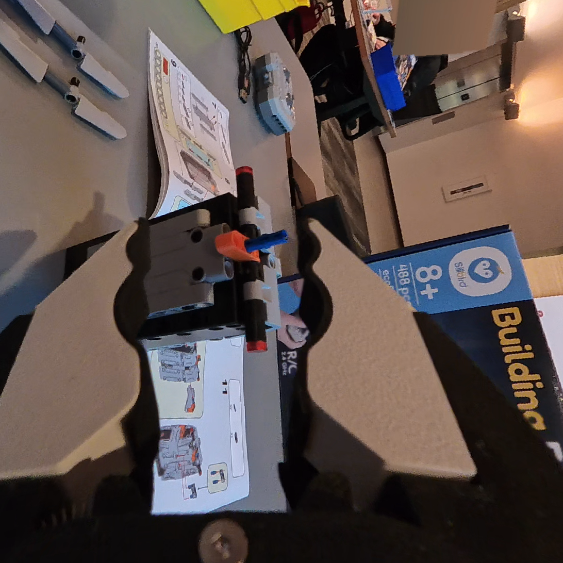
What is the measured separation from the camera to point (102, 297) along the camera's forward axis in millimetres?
92

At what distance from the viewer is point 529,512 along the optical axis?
64 millimetres

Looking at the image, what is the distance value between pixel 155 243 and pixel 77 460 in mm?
120

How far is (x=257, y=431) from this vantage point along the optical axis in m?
0.367

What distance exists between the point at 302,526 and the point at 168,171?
0.870 ft

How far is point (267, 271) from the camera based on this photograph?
0.170 metres

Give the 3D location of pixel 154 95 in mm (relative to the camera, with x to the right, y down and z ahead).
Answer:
(-102, -147, 306)

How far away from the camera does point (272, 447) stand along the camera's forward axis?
389 mm

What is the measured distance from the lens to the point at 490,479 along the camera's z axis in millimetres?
67

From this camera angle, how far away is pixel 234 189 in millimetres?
388

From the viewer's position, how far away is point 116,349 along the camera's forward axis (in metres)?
0.080

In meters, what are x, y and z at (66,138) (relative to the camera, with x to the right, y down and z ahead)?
(-0.128, -0.084, 0.224)

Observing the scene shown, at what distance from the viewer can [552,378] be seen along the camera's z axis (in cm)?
33.2

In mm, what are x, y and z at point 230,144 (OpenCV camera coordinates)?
(-58, -148, 431)
